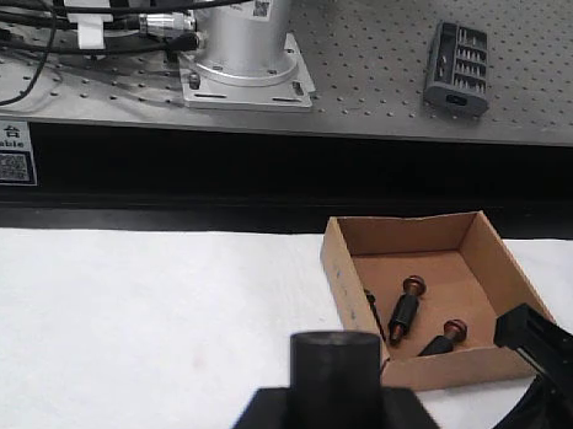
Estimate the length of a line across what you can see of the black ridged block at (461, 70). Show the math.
Physical size: about 6.8 cm
Edge pixels: (427, 66), (486, 73)
Size in pixels = sqrt((486 - 427)^2 + (73 - 66)^2) = 59 px
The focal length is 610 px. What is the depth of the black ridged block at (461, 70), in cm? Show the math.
Depth = focal length * physical size / size in pixels = 610 * 6.8 / 59 = 70.3 cm
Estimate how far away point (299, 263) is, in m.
0.528
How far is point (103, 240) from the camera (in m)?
0.504
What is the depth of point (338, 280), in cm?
49.5
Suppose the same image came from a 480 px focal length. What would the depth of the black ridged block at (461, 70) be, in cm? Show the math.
Depth = focal length * physical size / size in pixels = 480 * 6.8 / 59 = 55.3 cm
